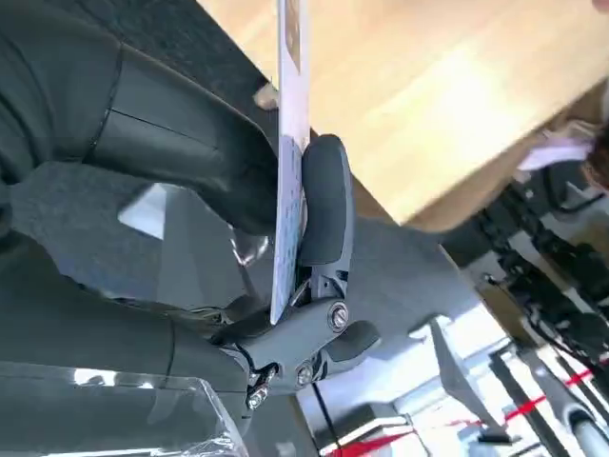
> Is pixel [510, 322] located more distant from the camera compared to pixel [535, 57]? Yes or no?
yes
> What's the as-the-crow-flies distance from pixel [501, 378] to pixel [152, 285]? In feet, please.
15.1 ft
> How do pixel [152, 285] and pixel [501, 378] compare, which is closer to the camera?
pixel [152, 285]
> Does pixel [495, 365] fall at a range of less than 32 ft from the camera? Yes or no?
yes
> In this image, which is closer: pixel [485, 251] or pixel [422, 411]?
pixel [485, 251]
